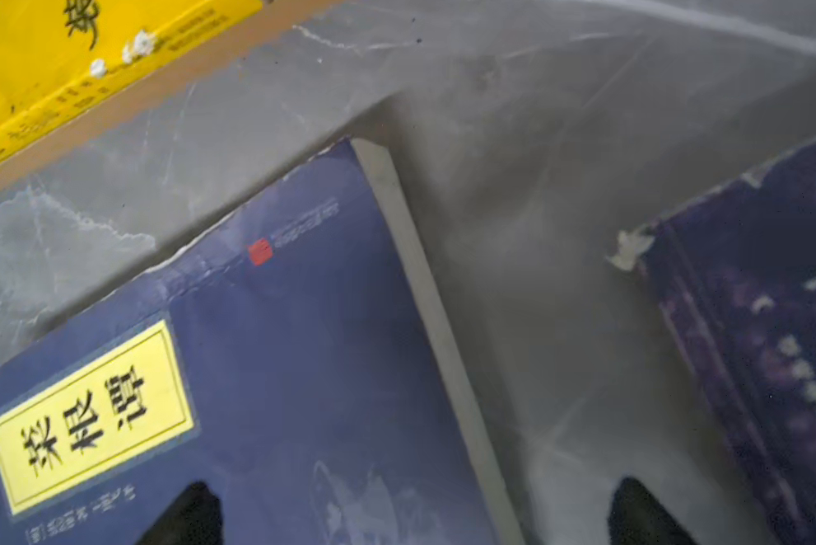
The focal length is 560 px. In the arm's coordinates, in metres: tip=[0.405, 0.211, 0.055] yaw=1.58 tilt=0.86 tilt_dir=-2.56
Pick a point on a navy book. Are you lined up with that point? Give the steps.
Navy book: at (263, 373)
Spot straight below the gripper: (475, 469)
Offset right in the picture ≈ -0.059 m
Offset up in the picture ≈ 0.017 m
Picture right, in the arm's axes = (cos(yaw), sin(yaw)) = (cos(1.58), sin(1.58)) = (-0.009, 1.000)
Picture up, in the arm's axes = (-sin(yaw), cos(yaw)) = (-1.000, -0.009)
Move = offset right × picture right + offset up × picture up = -0.059 × (-0.009, 1.000) + 0.017 × (-1.000, -0.009) = (-0.016, -0.059) m
New position = tip + move = (0.405, 0.211) + (-0.016, -0.059) = (0.389, 0.152) m
Distance to move = √((-0.016)² + (-0.059)²) = 0.061 m
Lined up (within 0.02 m)? 0.061 ≥ 0.02, so no
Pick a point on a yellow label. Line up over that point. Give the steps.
Yellow label: at (115, 411)
Spot straight below the gripper: (475, 469)
Offset right in the picture ≈ -0.117 m
Offset up in the picture ≈ 0.004 m
Picture right, in the arm's axes = (cos(yaw), sin(yaw)) = (cos(1.58), sin(1.58)) = (-0.009, 1.000)
Picture up, in the arm's axes = (-sin(yaw), cos(yaw)) = (-1.000, -0.009)
Move = offset right × picture right + offset up × picture up = -0.117 × (-0.009, 1.000) + 0.004 × (-1.000, -0.009) = (-0.003, -0.117) m
New position = tip + move = (0.405, 0.211) + (-0.003, -0.117) = (0.402, 0.094) m
Distance to move = √((-0.003)² + (-0.117)²) = 0.117 m
Lined up before the move (within 0.02 m)? 0.117 ≥ 0.02, so no
